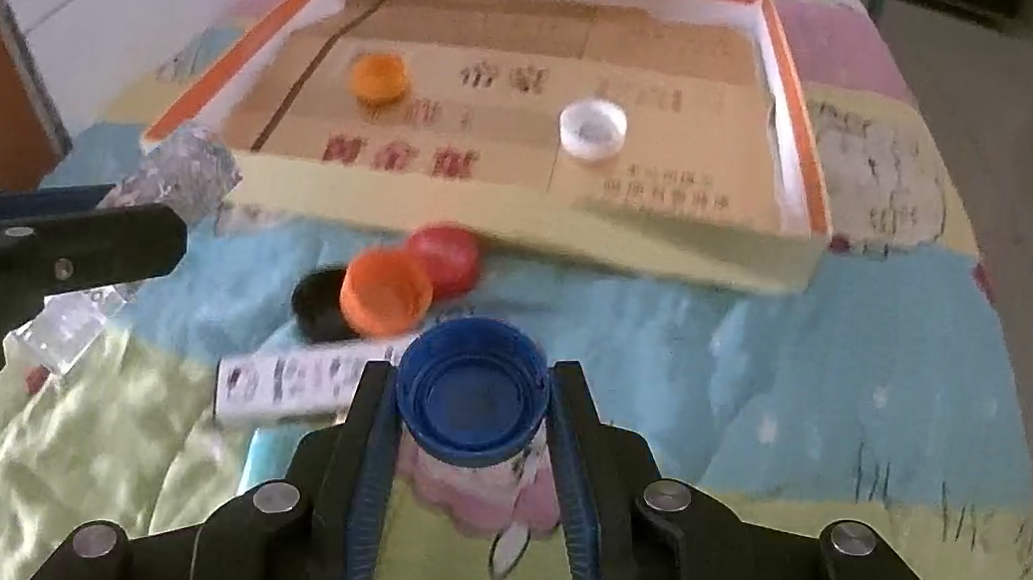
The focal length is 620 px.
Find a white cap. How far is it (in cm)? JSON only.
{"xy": [590, 125], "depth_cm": 28.1}
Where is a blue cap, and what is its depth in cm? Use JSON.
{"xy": [475, 381], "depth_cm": 12.0}
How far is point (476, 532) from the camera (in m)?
0.17
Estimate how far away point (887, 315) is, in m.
0.20
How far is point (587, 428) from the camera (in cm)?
9.2
